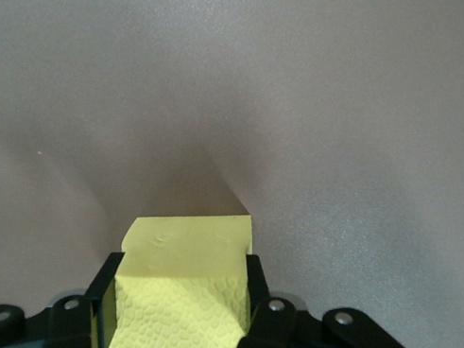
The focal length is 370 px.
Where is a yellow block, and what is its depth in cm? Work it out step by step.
Location: (180, 276)
Edge pixels: (116, 293), (247, 293)
Size in the image = 247 - 116 = 131 px
Physical size: about 4.7 cm
Depth = focal length * physical size / size in the image = 370 * 4.7 / 131 = 13.3 cm
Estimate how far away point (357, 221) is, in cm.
18.2
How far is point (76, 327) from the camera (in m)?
0.100
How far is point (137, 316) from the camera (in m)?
0.132
